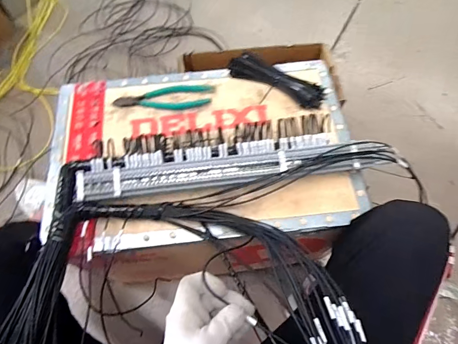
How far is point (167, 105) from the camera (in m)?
0.59
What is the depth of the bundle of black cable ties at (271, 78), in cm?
59.5
